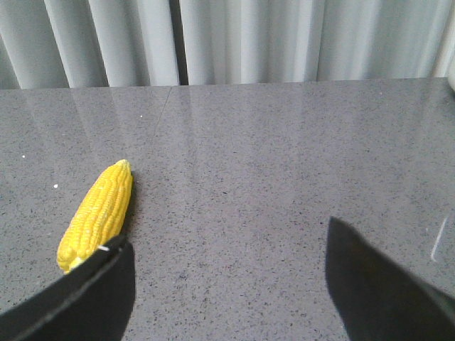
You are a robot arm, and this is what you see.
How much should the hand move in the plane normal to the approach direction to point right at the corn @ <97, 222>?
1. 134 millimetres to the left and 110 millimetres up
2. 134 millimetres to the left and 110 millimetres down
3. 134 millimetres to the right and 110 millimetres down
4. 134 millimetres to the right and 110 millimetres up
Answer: 2.
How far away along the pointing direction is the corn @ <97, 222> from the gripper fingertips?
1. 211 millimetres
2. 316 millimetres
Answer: 1.
